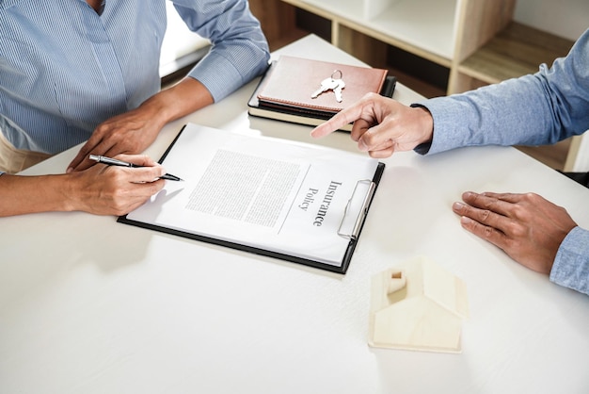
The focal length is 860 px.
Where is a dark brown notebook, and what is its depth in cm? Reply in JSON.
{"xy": [305, 82], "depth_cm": 130.9}
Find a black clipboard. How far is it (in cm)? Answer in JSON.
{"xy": [273, 254], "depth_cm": 109.2}
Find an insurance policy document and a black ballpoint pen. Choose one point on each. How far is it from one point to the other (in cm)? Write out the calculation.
Insurance policy document: pixel (261, 193), depth ~ 115.9 cm
Black ballpoint pen: pixel (126, 164), depth ~ 116.6 cm
Difference across the image ~ 18.7 cm
Depth difference = 116.6 - 115.9 = 0.7 cm
Distance = sqrt(difference across the image**2 + depth difference**2) = sqrt(18.7**2 + 0.7**2) = 18.7 cm
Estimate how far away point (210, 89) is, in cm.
132.8
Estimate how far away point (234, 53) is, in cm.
136.6
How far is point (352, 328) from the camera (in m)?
1.018
